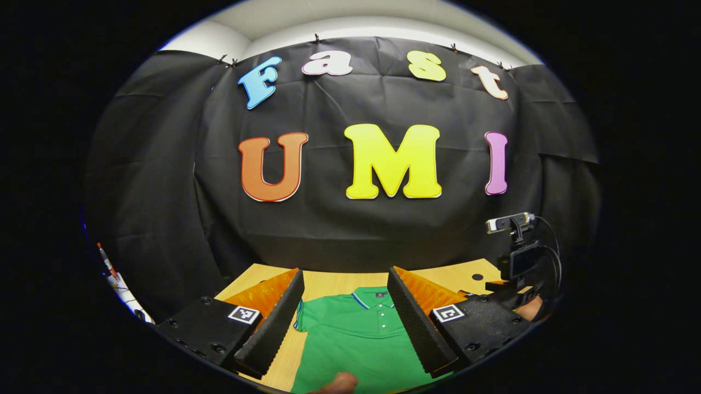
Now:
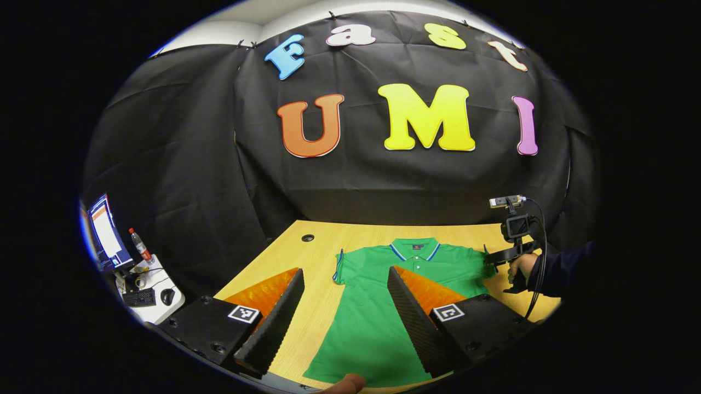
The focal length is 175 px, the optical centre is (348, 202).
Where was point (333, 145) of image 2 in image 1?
[292, 191]
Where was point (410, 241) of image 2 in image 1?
[373, 289]
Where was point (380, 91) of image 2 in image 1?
[346, 132]
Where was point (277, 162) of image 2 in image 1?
[234, 202]
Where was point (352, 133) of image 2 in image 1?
[314, 179]
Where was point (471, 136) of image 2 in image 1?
[437, 181]
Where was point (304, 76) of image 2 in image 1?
[271, 107]
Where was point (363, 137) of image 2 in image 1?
[325, 183]
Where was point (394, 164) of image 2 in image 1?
[355, 214]
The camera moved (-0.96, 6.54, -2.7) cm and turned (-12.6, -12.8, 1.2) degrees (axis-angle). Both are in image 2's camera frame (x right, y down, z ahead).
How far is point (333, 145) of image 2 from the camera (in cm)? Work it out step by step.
In image 1: (292, 191)
Lens distortion: too large to triangulate
Depth ~ 63.3 cm
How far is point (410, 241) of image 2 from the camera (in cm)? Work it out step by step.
In image 1: (373, 289)
Lens distortion: too large to triangulate
Depth ~ 58.3 cm
